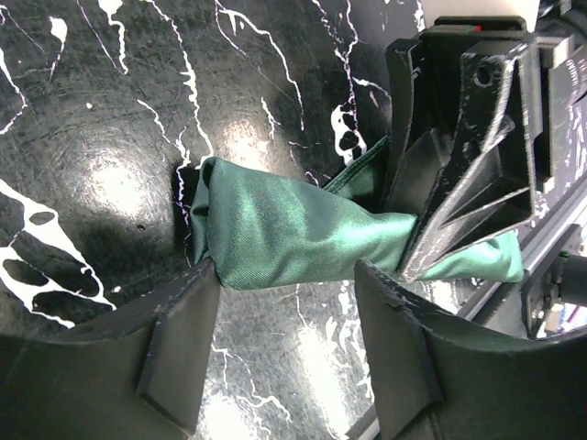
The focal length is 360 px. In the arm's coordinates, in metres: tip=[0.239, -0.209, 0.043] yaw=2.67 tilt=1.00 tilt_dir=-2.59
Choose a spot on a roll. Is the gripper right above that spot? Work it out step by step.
Roll: at (293, 228)
Spot straight below the gripper: (289, 269)
Gap right in the image: about 0.000 m
Gap up in the image: about 0.017 m
Image right, in the arm's axes = (cos(yaw), sin(yaw)) = (cos(2.67), sin(2.67)) = (-0.891, 0.454)
Image up, in the arm's axes = (-sin(yaw), cos(yaw)) = (-0.454, -0.891)
Move = gap right * image right + gap up * image up = 0.000 * (-0.891, 0.454) + 0.017 * (-0.454, -0.891) = (-0.008, -0.015) m
New position = tip + move = (0.239, -0.209) + (-0.008, -0.015) = (0.231, -0.224) m
Length of the move = sqrt((-0.008)^2 + (-0.015)^2) = 0.017 m
Lined up (within 0.02 m)? 0.017 < 0.02, so yes
